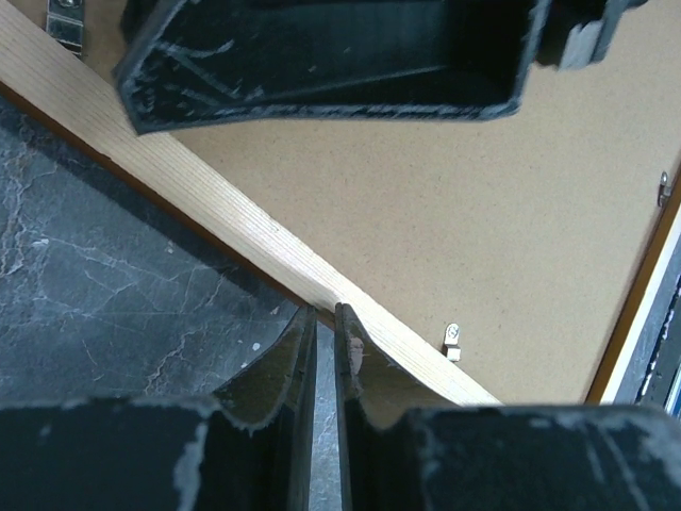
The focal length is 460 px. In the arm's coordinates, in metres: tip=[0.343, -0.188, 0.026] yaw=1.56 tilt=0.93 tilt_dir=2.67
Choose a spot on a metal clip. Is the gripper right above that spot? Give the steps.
Metal clip: at (61, 29)
Where the gripper would land: (297, 305)
Gap right in the image ~ -0.070 m
Gap up in the image ~ 0.077 m
Image right, in the arm's axes = (cos(yaw), sin(yaw)) = (cos(1.56), sin(1.56)) = (0.011, 1.000)
Image up, in the arm's axes = (-sin(yaw), cos(yaw)) = (-1.000, 0.011)
Move = gap right * image right + gap up * image up = -0.070 * (0.011, 1.000) + 0.077 * (-1.000, 0.011) = (-0.078, -0.069) m
New position = tip + move = (0.343, -0.188) + (-0.078, -0.069) = (0.265, -0.257) m
Distance to move = sqrt((-0.078)**2 + (-0.069)**2) = 0.104 m
Lined up (within 0.02 m)? 0.104 >= 0.02, so no
